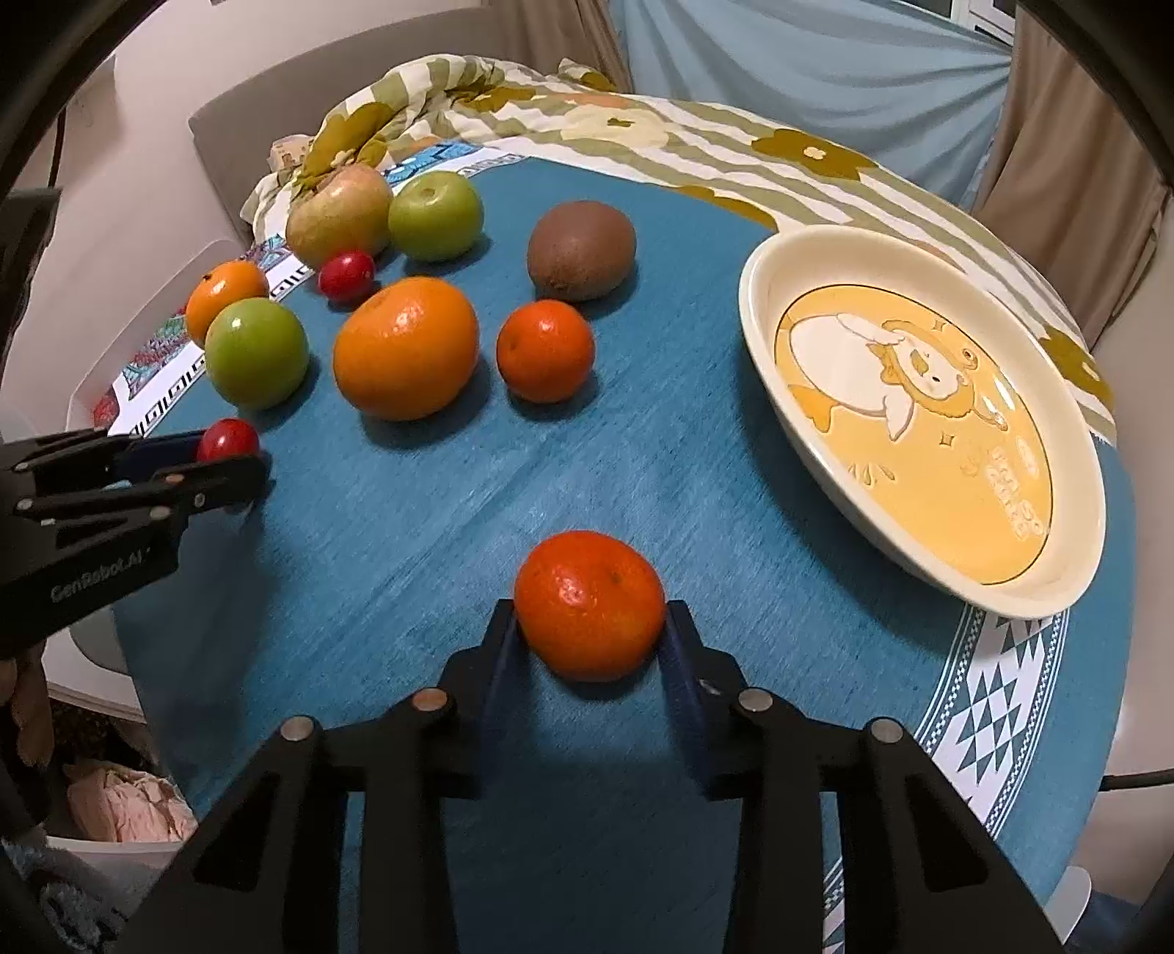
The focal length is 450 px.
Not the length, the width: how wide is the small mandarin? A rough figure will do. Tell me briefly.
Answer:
Approximately 0.04 metres.
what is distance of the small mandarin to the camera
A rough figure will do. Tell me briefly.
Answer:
The depth is 0.10 metres.
